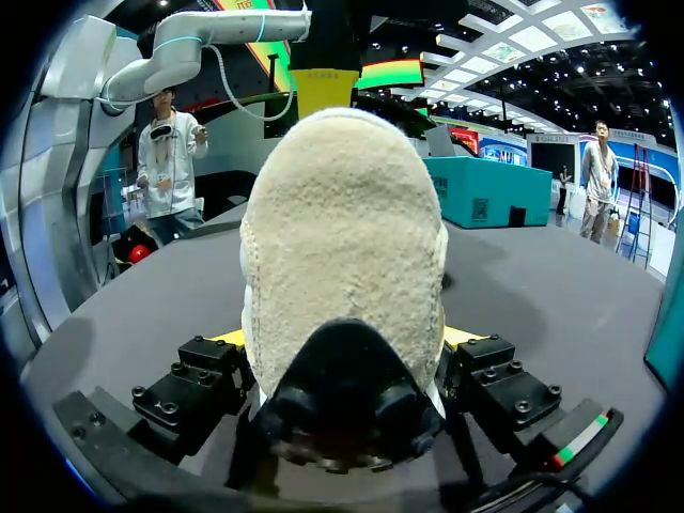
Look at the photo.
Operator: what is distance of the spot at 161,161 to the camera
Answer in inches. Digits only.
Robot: 40.1
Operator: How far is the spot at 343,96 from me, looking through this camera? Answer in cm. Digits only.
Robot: 16.3
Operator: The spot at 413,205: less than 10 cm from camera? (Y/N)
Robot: Y.
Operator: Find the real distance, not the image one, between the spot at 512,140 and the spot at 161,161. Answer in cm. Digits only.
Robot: 836.6
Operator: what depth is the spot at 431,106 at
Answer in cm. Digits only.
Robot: 550.5
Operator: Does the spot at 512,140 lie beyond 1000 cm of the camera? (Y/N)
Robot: N.
